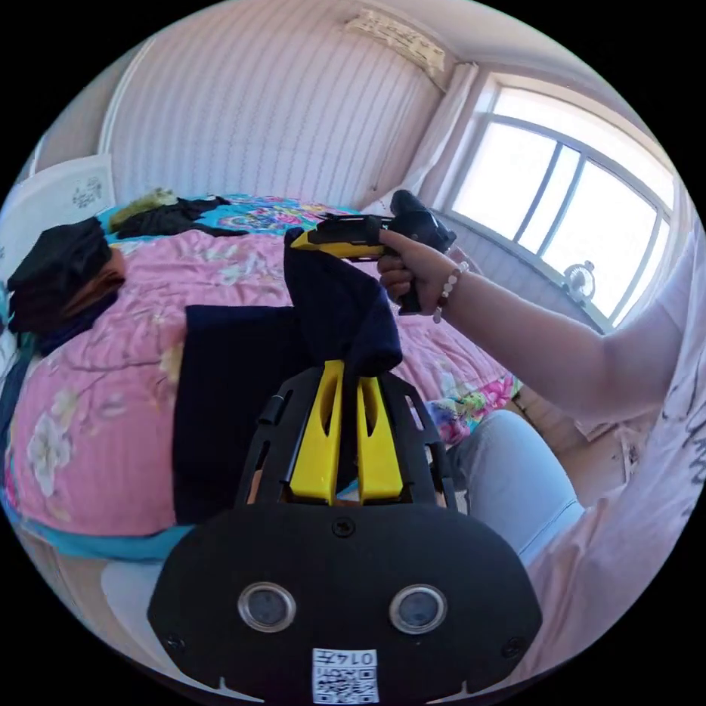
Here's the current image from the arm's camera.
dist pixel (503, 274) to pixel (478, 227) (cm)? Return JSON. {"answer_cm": 56.8}
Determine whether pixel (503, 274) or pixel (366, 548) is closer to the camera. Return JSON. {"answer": "pixel (366, 548)"}
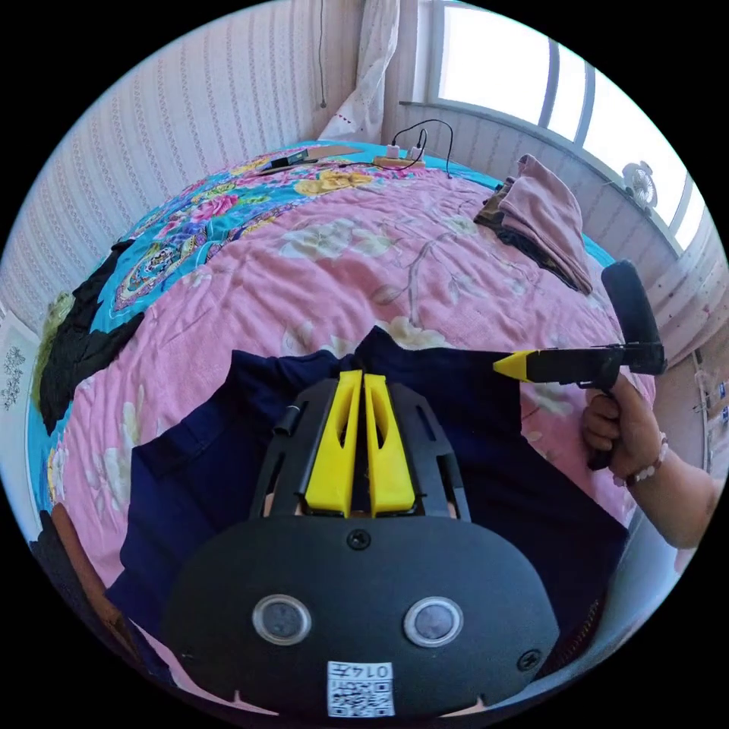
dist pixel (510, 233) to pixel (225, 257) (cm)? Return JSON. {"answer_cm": 53.9}
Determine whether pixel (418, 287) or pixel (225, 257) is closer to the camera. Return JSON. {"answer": "pixel (418, 287)"}
